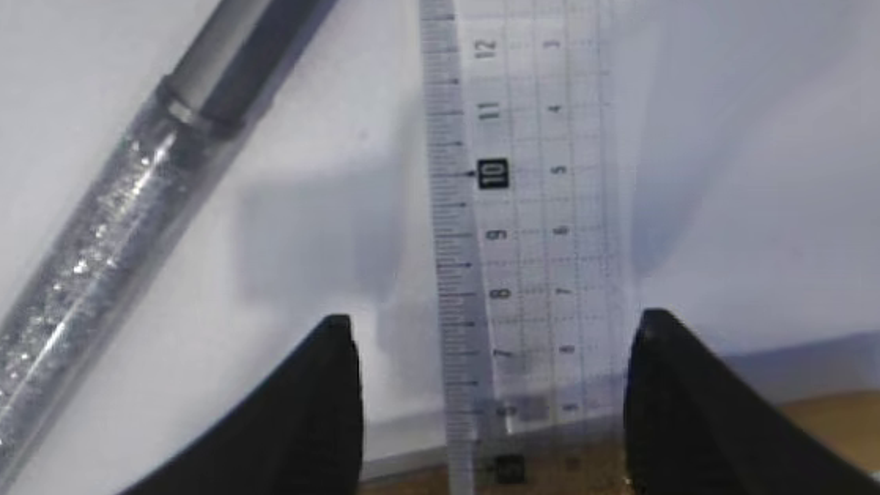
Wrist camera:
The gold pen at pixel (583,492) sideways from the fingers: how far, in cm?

Right 1.5 cm

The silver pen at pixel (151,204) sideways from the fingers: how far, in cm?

Left 5.2 cm

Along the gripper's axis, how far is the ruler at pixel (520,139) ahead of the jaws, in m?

0.021 m

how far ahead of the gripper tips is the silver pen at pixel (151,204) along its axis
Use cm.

0.8 cm

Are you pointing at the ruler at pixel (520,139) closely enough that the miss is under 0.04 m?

Yes

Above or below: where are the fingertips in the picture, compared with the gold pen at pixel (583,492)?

Above

